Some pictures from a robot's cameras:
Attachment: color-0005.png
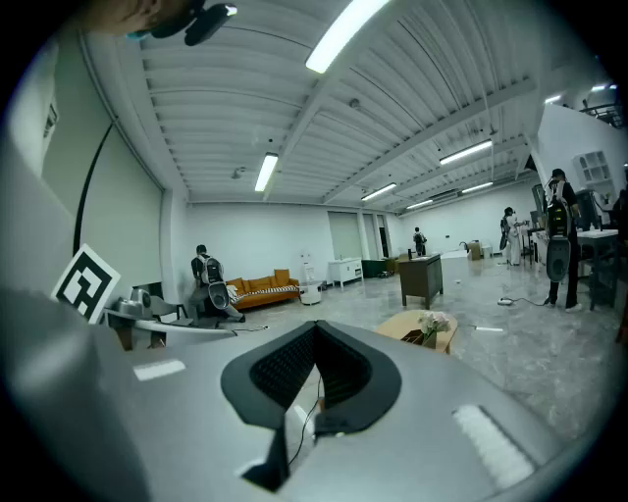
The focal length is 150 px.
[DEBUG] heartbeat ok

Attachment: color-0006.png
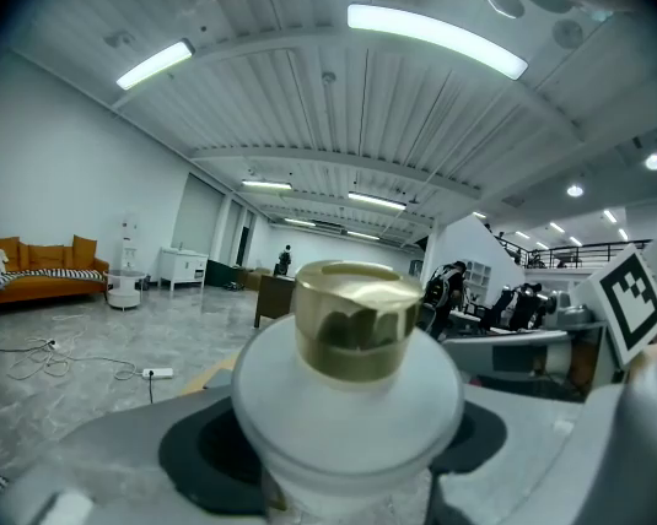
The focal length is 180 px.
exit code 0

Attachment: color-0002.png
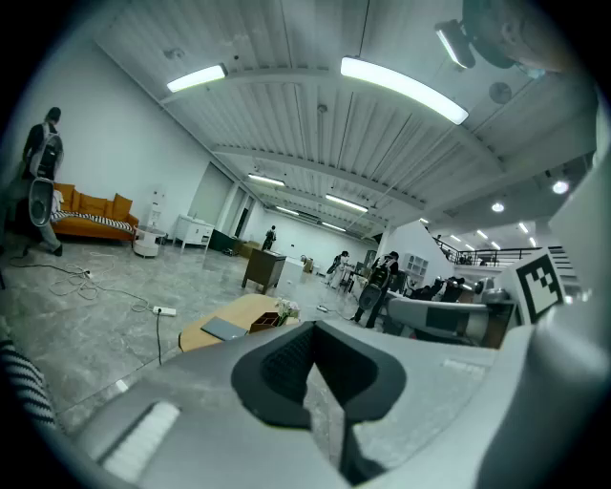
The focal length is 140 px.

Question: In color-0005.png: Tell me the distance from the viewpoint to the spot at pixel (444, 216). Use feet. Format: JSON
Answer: {"answer_ft": 13.5}

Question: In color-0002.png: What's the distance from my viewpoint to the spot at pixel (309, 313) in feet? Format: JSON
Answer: {"answer_ft": 7.5}

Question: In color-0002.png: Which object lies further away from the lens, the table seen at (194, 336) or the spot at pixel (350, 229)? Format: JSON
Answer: {"answer": "spot at pixel (350, 229)"}

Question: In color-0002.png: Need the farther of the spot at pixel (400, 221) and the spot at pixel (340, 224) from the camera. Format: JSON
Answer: {"answer": "spot at pixel (340, 224)"}

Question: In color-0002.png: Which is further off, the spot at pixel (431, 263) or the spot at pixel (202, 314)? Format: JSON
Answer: {"answer": "spot at pixel (431, 263)"}

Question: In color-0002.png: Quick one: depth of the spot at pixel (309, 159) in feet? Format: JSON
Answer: {"answer_ft": 8.7}

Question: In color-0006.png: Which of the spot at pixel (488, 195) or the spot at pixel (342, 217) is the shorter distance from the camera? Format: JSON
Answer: {"answer": "spot at pixel (488, 195)"}

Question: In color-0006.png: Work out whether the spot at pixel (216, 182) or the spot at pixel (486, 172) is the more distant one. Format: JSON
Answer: {"answer": "spot at pixel (216, 182)"}

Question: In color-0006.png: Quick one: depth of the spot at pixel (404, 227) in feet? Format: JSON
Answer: {"answer_ft": 15.4}

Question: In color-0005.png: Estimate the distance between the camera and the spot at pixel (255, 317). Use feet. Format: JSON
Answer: {"answer_ft": 8.5}

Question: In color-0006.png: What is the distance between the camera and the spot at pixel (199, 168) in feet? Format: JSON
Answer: {"answer_ft": 11.3}

